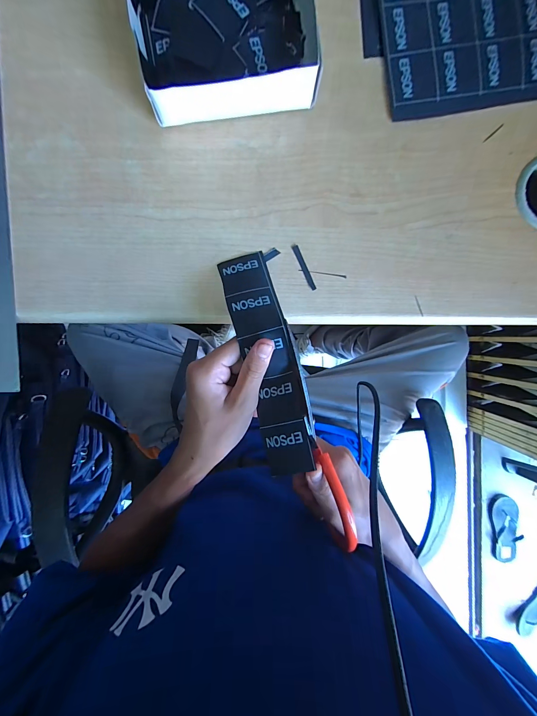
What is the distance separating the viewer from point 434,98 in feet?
0.858

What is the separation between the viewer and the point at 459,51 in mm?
257

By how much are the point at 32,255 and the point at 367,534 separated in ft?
1.282

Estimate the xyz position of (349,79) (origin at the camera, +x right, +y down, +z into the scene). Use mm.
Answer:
(72, -248, 260)

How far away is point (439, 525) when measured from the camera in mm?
465

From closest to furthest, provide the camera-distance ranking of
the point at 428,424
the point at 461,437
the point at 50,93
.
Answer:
1. the point at 50,93
2. the point at 428,424
3. the point at 461,437

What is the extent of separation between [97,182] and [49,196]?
0.140 feet

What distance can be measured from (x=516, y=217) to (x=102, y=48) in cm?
39.7

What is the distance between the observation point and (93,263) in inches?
10.18

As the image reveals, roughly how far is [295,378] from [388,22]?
31.9 cm

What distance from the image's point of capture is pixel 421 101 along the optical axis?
0.261 meters

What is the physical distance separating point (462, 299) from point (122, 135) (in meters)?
0.343

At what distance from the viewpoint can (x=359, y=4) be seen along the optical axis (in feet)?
0.834

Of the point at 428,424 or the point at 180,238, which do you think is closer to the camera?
the point at 180,238

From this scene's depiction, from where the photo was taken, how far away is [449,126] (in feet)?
0.879

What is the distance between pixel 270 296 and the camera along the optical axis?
24.7 centimetres

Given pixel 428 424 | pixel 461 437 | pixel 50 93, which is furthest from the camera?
pixel 461 437

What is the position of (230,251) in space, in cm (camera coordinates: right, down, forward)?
(-3.4, -9.7, 26.5)

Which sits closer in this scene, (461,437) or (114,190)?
(114,190)

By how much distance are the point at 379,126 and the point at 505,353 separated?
3.406ft

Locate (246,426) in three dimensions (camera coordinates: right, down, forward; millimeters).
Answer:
(-19, 58, 248)

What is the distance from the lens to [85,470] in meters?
0.798
